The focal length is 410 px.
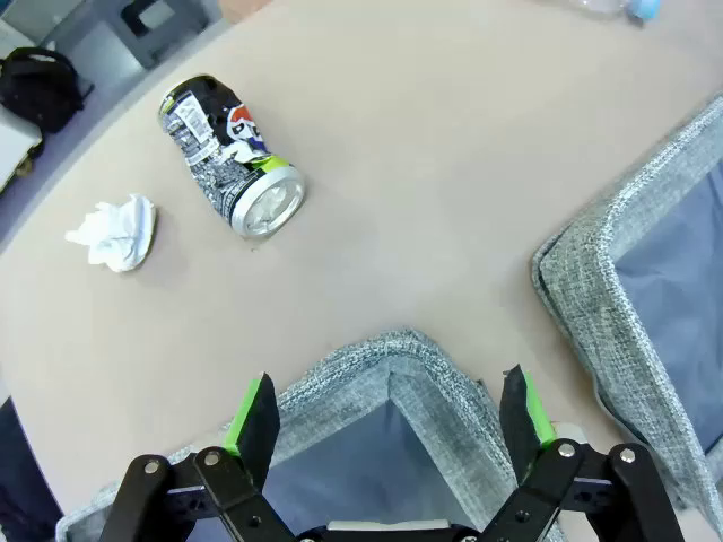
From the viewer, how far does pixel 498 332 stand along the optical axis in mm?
230

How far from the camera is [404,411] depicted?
225 millimetres

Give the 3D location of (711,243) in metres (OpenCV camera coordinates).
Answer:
(0.233, -0.024, 0.204)

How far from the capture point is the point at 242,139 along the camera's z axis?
0.239 m

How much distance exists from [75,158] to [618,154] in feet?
6.565

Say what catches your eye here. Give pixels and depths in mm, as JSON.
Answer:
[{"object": "black can", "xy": [233, 158], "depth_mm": 231}, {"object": "paper ball", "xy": [114, 230], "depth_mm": 250}]

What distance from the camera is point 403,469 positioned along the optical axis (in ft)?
0.733

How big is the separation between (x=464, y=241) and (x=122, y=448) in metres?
0.296

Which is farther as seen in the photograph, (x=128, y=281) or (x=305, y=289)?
(x=128, y=281)

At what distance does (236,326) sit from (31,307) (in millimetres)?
237

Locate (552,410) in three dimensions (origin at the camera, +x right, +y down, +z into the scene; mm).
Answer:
(112, 79, 219)

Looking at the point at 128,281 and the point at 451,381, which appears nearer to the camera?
the point at 451,381

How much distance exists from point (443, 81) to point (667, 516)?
0.873 feet

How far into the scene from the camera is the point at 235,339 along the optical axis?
0.256m

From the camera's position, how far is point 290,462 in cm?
23.5

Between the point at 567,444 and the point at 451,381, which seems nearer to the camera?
the point at 567,444

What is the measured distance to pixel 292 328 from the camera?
9.87 inches

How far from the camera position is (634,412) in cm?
15.8
